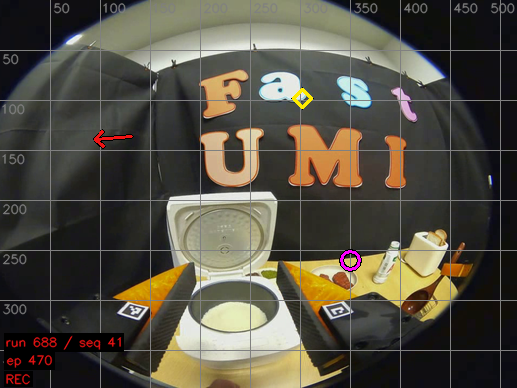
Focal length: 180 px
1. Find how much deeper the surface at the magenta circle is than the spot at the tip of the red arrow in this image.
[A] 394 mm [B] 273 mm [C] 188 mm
B
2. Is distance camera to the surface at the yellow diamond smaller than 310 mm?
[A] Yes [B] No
B
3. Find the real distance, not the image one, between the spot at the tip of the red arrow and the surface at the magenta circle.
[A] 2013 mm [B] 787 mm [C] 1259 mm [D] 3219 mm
C
